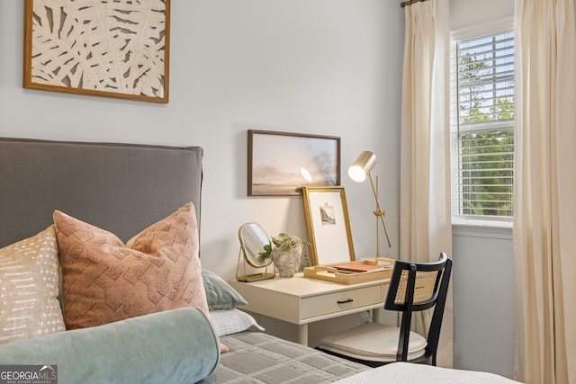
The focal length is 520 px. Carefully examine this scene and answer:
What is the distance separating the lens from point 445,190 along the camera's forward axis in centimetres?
329

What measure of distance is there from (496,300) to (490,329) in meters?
0.18

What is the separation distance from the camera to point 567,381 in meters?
2.73

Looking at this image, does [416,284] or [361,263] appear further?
[361,263]

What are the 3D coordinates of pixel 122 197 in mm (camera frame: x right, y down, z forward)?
(-689, 23, 2148)

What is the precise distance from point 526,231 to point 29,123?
8.40ft

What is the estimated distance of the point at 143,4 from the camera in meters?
2.37

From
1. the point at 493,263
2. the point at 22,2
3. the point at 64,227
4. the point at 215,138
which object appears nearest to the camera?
the point at 64,227

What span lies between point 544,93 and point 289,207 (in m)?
1.54

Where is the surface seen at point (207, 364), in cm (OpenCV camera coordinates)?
(-22, 47, 139)

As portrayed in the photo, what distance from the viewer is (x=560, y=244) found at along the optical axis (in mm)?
2707

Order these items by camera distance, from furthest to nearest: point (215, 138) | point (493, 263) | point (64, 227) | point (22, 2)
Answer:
point (493, 263) > point (215, 138) > point (22, 2) > point (64, 227)

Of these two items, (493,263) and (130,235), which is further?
(493,263)

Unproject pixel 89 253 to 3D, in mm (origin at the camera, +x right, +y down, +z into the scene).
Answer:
(-595, 183, 1544)

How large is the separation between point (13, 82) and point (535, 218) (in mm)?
2627

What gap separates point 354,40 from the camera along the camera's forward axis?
3.33m

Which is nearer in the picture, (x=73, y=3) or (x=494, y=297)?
(x=73, y=3)

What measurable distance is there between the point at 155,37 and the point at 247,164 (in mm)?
790

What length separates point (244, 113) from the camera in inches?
109

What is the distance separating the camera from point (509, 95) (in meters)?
3.17

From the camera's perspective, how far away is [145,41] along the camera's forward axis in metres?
2.38

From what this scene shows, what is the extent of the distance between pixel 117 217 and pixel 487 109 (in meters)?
2.37

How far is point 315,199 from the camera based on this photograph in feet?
9.93
